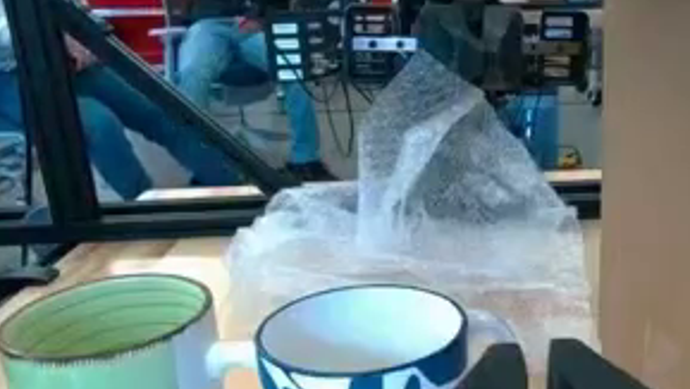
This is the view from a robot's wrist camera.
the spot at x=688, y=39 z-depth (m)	0.27
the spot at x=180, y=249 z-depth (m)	0.77
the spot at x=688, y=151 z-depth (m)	0.27
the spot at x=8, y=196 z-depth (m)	0.84
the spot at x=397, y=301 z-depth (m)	0.33
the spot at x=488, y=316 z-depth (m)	0.50
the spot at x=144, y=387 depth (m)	0.32
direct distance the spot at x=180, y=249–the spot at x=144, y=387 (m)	0.46
